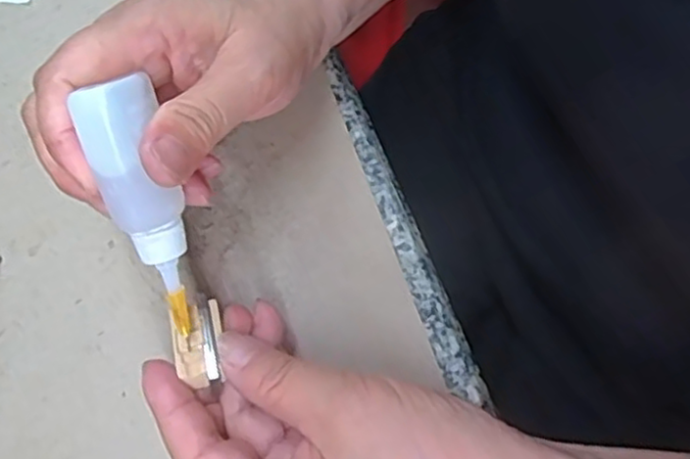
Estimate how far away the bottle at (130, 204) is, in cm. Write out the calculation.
Edge pixels: (106, 83), (189, 333)
True size ≈ 8.8 cm
Apparent size = √((189 - 106)² + (333 - 83)²) = 263 px
Focal length ≈ 680 px
Distance from the camera = focal length × true size / apparent size = 680 × 8.8 / 263 = 22.8 cm
